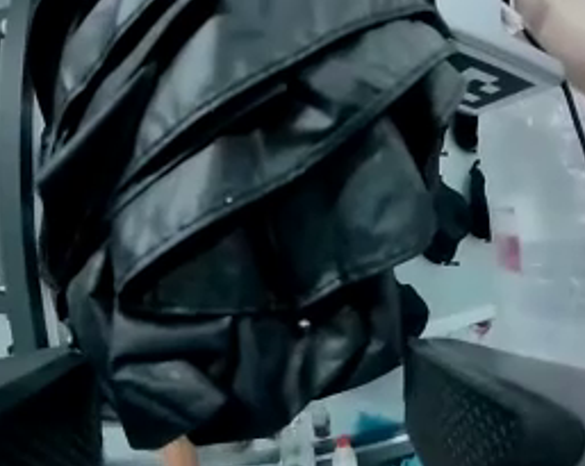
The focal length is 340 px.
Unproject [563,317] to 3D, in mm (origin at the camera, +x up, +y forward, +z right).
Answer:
(-128, 420, 376)

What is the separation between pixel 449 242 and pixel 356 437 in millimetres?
722

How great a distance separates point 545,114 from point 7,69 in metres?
1.253

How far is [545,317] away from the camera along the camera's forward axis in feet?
1.462

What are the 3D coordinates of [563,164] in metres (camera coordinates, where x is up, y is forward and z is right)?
(0.080, 0.402, 0.372)

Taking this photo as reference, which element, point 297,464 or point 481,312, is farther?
point 481,312

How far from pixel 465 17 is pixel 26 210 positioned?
102.9 cm

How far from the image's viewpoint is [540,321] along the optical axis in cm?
45.3

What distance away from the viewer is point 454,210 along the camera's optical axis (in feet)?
3.047

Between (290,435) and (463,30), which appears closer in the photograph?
(463,30)

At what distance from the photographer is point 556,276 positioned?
42.3 cm

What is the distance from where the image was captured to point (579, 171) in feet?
1.261

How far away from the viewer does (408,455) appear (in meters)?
0.969

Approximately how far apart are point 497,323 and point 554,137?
312 mm

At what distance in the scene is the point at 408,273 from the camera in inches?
40.18

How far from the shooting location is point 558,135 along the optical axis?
40.4 centimetres

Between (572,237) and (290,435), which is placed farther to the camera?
(290,435)

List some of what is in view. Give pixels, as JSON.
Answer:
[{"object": "bunched canopy", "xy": [235, 164]}]
